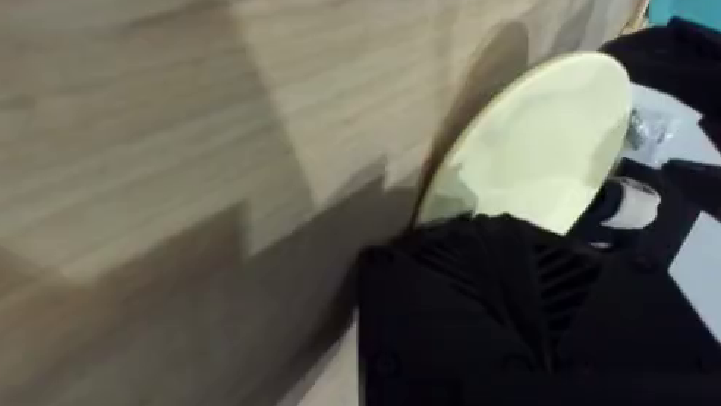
**Which of the point at (x=575, y=251) and the point at (x=112, y=383) is at the front, depth-wise?
a) the point at (x=575, y=251) b) the point at (x=112, y=383)**
b

**what depth is the point at (x=664, y=248) at
a) 413.9 cm b) 243.7 cm c) 84.5 cm d) 143.6 cm**
b

**camera to the point at (x=299, y=352) distance pls
a) 71.7 cm b) 14.8 cm c) 32.6 cm**
b

**Taking depth into account, what's the distance between the point at (x=575, y=251) and the point at (x=19, y=214)?
a) 14.1 cm b) 5.9 cm c) 9.1 cm**
a

**How much distance separates the camera from the point at (x=251, y=356)?
a) 12.4 cm b) 25.5 cm c) 52.7 cm**
a

**How far from the camera would you say the point at (x=19, y=214) is?
a) 5.9 cm b) 3.0 cm**
a

